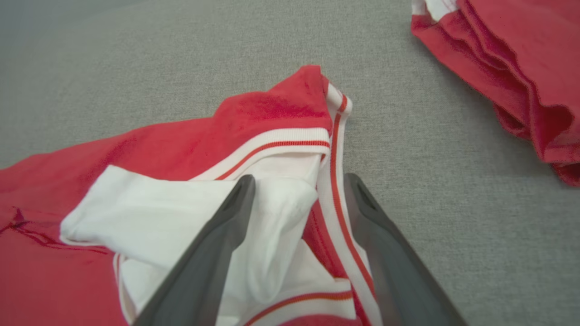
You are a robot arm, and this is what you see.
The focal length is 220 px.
Q: How far away from the viewer does the surface at <287, 22> sit?
A: 211 mm
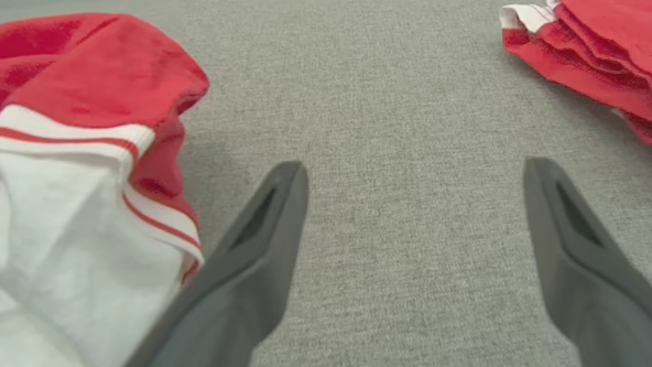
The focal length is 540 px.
Q: How far away from the viewer does the surface at <75, 263> sit?
A: 149 mm
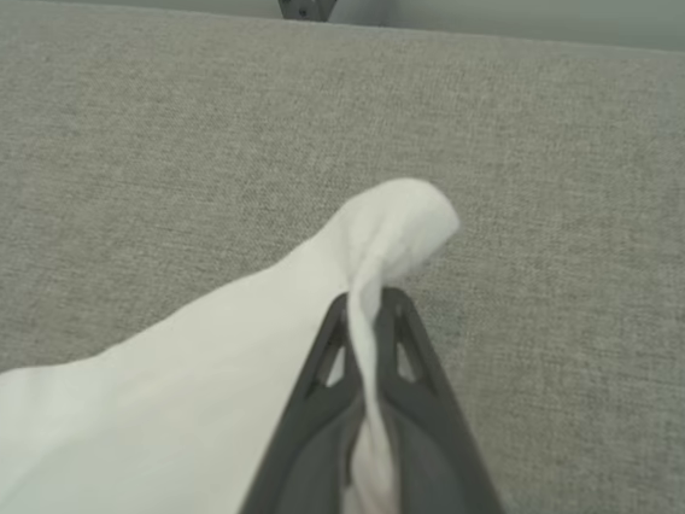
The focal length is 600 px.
Q: How far away from the viewer does the surface at <636, 495> sit?
A: 124 mm
